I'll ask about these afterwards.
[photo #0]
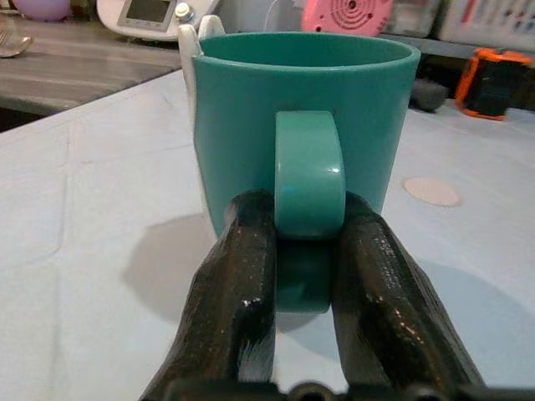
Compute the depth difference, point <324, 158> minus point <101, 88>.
Around -14.2 inches
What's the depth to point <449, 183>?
Around 11.7 inches
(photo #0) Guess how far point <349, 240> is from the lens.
Around 2.8 inches
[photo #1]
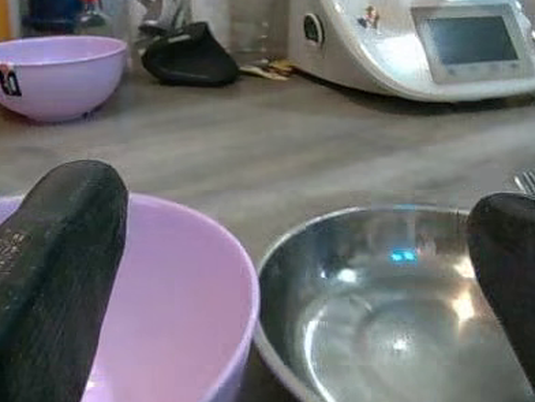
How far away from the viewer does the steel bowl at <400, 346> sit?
Around 8.9 inches
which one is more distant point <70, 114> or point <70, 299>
Point <70, 114>
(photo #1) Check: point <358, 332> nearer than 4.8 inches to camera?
No
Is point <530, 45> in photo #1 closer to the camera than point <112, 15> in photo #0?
Yes
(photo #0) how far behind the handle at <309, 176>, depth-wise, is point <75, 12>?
Around 34.4 inches
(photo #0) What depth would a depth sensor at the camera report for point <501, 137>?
Around 16.5 inches
